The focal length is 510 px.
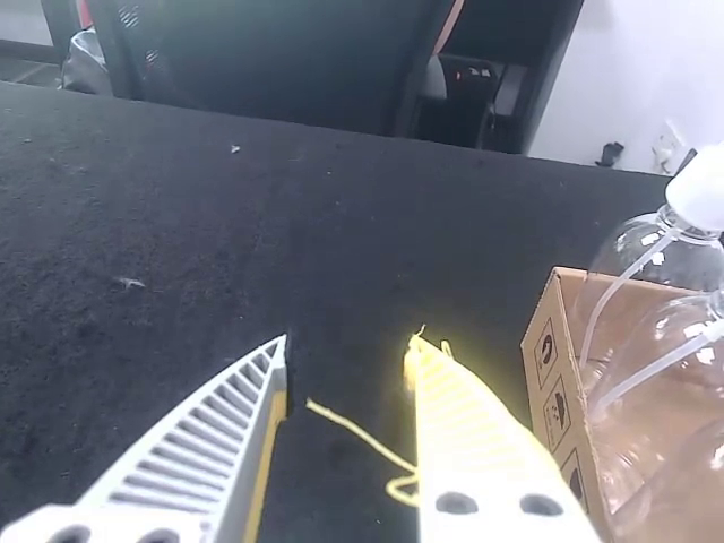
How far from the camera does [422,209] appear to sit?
0.336 meters

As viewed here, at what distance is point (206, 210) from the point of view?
1.029 feet

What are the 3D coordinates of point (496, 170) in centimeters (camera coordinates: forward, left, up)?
(38.3, -11.0, 7.0)

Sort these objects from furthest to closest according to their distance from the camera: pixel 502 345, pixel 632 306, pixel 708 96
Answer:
pixel 708 96 > pixel 502 345 > pixel 632 306

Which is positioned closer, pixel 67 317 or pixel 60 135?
pixel 67 317

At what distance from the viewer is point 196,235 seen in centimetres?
29.4

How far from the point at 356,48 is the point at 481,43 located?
0.745 meters

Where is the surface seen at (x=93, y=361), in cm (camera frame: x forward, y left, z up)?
(22.2, 11.0, -4.2)

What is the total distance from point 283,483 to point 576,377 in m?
0.113

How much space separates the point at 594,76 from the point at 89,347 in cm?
141.3

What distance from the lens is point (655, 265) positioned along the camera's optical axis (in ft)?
0.592

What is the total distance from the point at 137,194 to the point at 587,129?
4.481ft

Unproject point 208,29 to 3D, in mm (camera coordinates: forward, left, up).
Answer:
(564, 153, 256)

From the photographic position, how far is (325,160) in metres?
0.372

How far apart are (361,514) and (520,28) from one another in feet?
3.966

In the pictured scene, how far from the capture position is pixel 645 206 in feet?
1.201

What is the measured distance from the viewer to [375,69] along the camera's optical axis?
56.5 cm

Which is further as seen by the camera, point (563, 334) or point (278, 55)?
point (278, 55)

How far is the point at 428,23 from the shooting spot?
0.535m

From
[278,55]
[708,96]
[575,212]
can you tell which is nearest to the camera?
[575,212]

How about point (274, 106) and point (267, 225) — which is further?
point (274, 106)

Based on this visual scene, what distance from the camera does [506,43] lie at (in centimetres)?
117.8

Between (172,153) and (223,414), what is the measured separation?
11.87 inches
